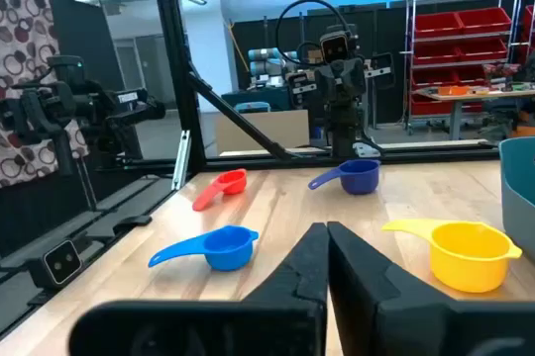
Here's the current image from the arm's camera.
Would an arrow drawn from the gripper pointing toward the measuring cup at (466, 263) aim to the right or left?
Right.

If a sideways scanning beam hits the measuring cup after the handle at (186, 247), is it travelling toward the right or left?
Right.

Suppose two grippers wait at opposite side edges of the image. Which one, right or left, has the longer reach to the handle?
Right.

